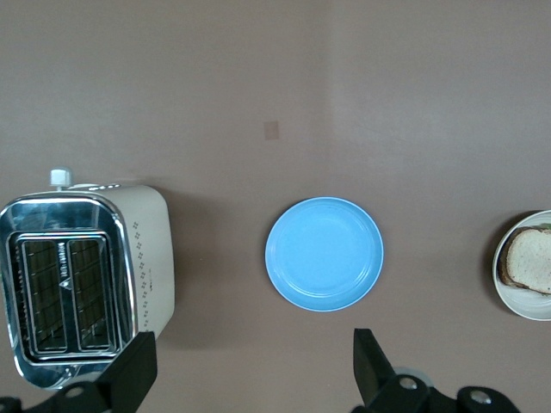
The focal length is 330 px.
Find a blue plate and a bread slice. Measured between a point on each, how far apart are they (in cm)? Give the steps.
Blue plate: pixel (324, 245), depth ≈ 57.3 cm
Bread slice: pixel (525, 258), depth ≈ 54.6 cm
Offset in the image plane ≈ 33.0 cm
Depth offset = 57.3 − 54.6 = 2.7 cm
Distance = √(offset in the image plane² + depth offset²) = √(33.0² + 2.7²) = 33.1 cm
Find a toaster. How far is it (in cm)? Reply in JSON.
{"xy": [87, 261], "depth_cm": 41.2}
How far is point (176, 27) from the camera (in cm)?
52.5
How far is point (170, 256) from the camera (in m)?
0.542
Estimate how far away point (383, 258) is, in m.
0.584
